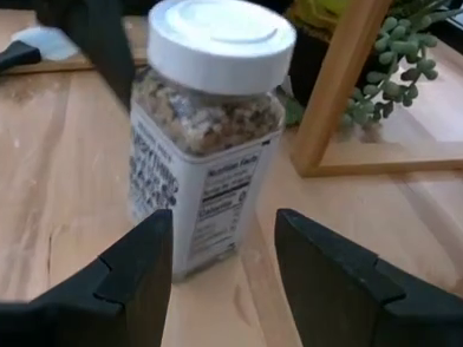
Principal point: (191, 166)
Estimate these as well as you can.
**Question:** Please determine the vector pointing from the gripper's fingertips to the potted plant, with components in centimeters along the camera axes (x right, y up, z forward).
**Answer:** (7.1, 11.2, 12.6)

